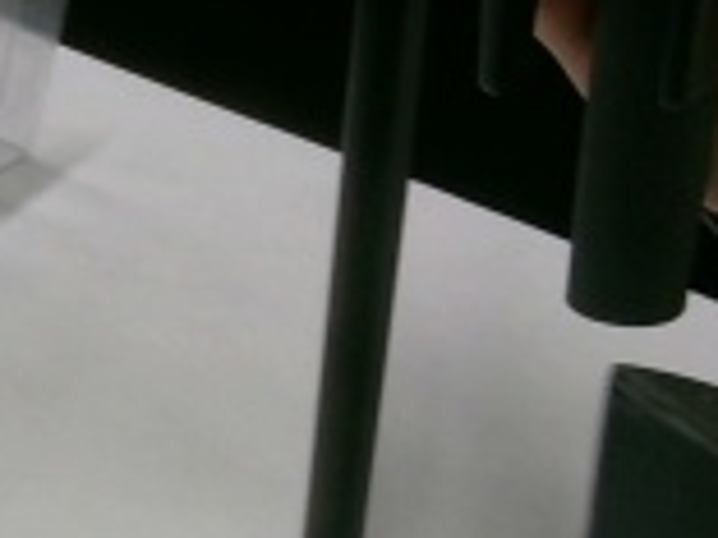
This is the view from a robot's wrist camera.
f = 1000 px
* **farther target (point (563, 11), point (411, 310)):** point (411, 310)
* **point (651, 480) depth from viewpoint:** 95 millimetres
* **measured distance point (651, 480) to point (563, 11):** 138 millimetres
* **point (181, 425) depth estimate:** 273 millimetres
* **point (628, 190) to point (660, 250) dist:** 14 millimetres
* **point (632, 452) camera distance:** 97 millimetres
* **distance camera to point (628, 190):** 209 millimetres
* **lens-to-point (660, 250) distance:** 212 millimetres
